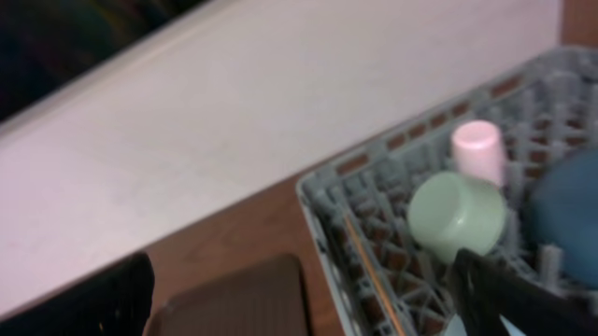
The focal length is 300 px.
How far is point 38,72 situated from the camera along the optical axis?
55.5 centimetres

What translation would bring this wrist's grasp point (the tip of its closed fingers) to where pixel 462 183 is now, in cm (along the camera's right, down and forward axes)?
(19.4, -1.5, 25.8)

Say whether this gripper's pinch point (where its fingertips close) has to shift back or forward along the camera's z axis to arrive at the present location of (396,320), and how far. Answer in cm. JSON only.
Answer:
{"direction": "forward", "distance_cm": 27.7}

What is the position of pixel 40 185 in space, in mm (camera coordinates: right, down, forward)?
(-528, 38, 620)

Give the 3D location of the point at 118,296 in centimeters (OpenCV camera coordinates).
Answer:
(-4.8, 3.5, 8.1)

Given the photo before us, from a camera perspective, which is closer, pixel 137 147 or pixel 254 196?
pixel 137 147

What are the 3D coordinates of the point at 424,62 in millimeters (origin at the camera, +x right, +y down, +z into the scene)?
(251, -205, 589)

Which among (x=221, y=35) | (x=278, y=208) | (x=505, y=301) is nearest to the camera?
(x=505, y=301)

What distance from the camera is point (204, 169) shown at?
65.0 cm

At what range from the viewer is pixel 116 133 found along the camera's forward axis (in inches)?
23.04

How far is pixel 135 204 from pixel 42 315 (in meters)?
0.69

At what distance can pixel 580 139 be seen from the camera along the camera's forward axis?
1.454 ft

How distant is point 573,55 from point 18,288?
4.108 ft

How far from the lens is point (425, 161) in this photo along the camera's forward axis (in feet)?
1.69

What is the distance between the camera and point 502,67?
2.021 feet

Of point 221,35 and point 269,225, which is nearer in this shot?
point 221,35

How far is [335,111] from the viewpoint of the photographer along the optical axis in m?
0.62

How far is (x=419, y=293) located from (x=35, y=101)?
0.75m

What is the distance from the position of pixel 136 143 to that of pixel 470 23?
26.81 inches

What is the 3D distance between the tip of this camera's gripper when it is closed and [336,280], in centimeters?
30.1

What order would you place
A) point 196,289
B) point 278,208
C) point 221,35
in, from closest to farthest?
1. point 221,35
2. point 196,289
3. point 278,208

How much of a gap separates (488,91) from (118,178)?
71.6cm

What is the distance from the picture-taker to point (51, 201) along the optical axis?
64.3cm

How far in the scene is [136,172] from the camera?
24.93 inches

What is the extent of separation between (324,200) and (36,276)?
752 mm

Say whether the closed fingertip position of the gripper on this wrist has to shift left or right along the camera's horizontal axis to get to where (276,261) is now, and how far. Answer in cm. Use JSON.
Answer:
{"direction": "left", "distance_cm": 3.6}

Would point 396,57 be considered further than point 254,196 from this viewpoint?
No
